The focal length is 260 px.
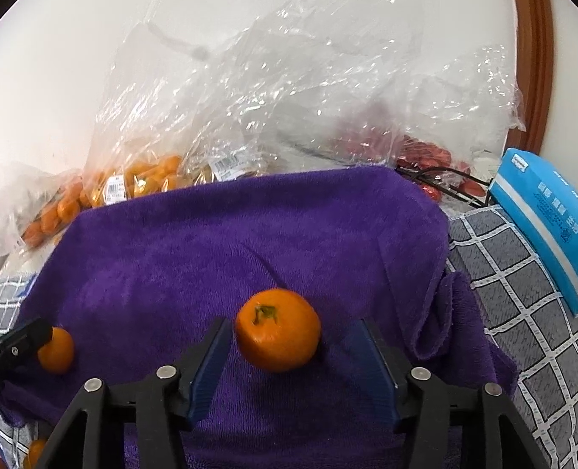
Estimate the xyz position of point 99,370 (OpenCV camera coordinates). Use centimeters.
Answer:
(-13.1, 8.9, 12.5)

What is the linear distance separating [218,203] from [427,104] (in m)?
0.28

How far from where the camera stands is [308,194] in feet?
0.71

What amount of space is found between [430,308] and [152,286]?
19.0 centimetres

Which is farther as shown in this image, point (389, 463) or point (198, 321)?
point (198, 321)

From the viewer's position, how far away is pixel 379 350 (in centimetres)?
7.9

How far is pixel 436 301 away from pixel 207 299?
0.14 metres

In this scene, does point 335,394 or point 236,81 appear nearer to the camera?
point 335,394

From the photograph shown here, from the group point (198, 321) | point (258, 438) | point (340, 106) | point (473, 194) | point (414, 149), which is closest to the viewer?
point (258, 438)

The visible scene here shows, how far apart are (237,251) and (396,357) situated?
143 millimetres

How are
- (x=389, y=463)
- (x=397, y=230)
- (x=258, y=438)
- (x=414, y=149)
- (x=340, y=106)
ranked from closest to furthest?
1. (x=389, y=463)
2. (x=258, y=438)
3. (x=397, y=230)
4. (x=340, y=106)
5. (x=414, y=149)

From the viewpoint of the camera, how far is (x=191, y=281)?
179 millimetres

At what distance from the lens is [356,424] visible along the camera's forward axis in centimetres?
9.8

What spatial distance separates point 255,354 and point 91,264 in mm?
201

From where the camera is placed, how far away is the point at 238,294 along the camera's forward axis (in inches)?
6.56

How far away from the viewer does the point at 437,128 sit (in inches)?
10.33

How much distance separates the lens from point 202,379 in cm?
6.9

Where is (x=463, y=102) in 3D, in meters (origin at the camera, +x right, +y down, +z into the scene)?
(0.216, -0.172, 0.244)

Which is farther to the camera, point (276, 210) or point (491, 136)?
point (491, 136)

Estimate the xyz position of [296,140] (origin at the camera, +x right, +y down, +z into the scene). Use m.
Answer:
(0.007, -0.087, 0.230)

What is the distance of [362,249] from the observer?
18.7 centimetres

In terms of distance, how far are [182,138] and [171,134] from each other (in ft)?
0.05

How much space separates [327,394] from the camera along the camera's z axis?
11.2cm
